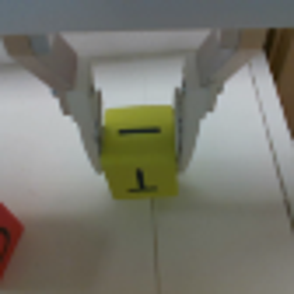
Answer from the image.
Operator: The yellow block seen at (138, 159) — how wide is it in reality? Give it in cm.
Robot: 3.3 cm
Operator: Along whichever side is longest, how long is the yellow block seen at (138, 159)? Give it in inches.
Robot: 2.0 in
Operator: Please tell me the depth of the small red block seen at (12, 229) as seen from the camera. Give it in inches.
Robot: 7.5 in
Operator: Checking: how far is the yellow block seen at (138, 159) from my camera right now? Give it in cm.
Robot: 17.3 cm
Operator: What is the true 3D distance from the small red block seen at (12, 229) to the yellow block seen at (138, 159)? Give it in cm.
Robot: 7.7 cm
